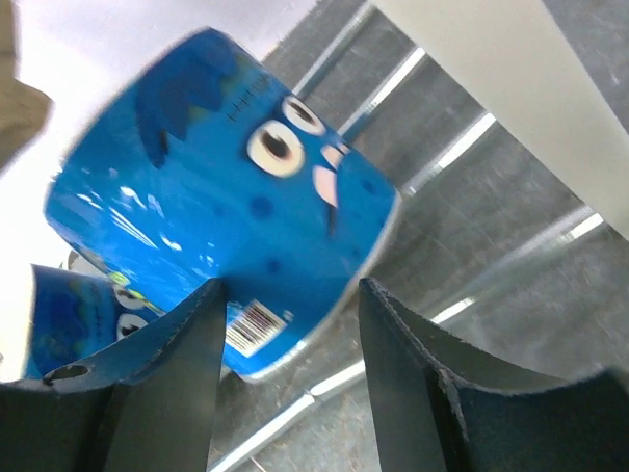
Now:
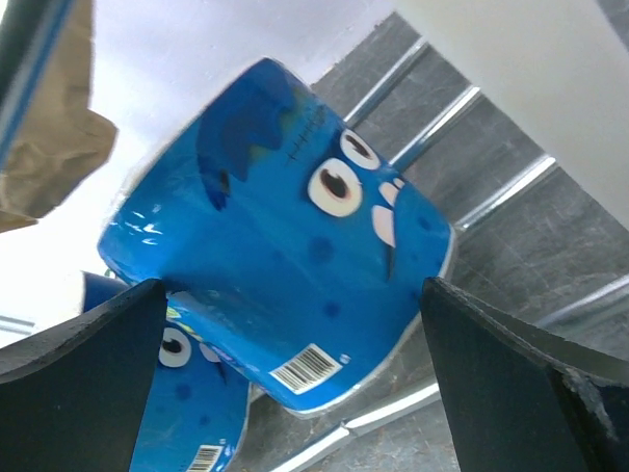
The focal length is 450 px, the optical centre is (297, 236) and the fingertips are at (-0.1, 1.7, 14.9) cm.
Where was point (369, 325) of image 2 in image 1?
[312, 282]
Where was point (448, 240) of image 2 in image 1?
[392, 202]
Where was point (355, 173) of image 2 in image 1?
[296, 136]
